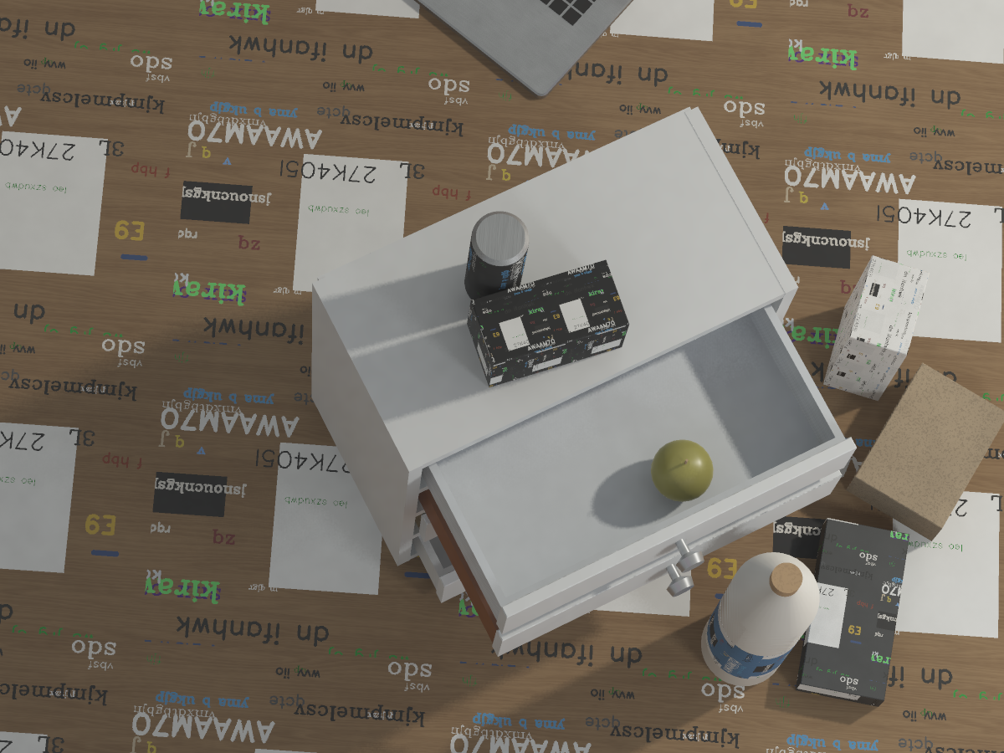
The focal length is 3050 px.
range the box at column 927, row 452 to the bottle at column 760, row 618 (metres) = 0.37
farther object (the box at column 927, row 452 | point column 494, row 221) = box at column 927, row 452
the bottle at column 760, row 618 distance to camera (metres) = 2.96
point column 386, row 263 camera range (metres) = 2.90
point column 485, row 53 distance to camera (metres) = 3.37
